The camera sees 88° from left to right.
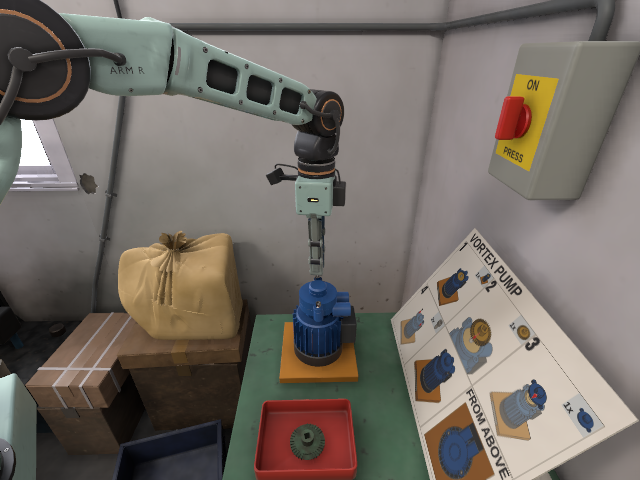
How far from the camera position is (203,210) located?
48.47 inches

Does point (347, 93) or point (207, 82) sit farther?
point (347, 93)

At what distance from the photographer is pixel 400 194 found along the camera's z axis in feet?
3.998

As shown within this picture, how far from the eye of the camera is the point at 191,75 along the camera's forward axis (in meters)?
0.348

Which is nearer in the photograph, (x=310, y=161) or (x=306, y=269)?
(x=310, y=161)

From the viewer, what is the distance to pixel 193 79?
35.1 centimetres

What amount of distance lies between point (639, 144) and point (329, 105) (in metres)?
0.387

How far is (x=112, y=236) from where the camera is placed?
127.6 cm

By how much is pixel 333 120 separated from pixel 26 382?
1417 mm

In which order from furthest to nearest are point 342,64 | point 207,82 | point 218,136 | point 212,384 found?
1. point 212,384
2. point 218,136
3. point 342,64
4. point 207,82

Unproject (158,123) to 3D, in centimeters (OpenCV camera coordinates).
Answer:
(-52.3, -37.7, 107.6)

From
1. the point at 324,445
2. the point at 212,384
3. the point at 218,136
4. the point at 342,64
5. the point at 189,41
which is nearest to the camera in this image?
the point at 189,41

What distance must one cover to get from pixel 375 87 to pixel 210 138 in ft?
1.833

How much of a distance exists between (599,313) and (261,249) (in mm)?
1063

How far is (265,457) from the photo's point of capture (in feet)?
1.810

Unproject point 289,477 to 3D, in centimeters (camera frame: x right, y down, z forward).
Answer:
(-4.7, 36.7, 51.3)

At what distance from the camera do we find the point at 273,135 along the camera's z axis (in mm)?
1104

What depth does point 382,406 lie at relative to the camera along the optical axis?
2.083ft

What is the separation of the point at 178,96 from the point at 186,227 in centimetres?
46.5

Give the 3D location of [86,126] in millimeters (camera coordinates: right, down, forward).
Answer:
(-755, -367, 1075)

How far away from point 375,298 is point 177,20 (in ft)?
3.960

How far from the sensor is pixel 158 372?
1223 mm

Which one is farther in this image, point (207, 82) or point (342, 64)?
point (342, 64)
